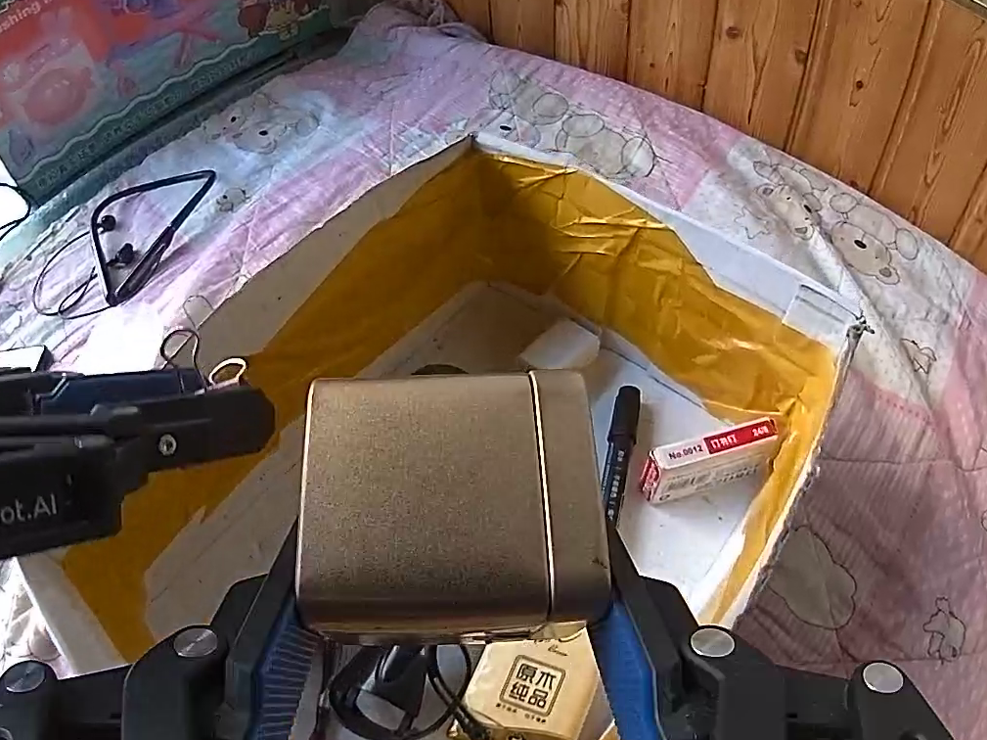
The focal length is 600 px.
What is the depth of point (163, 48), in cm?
58.0
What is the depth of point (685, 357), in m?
0.307
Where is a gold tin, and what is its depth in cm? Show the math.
Pixel: (449, 506)
Edges: (298, 511), (602, 503)
Span in the image = √((602 − 298)² + (511 − 503)²) = 304 px
Real span ≈ 5.0 cm
Distance = focal length × real span / span in the image = 600 × 5.0 / 304 = 9.9 cm
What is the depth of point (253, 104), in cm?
58.7
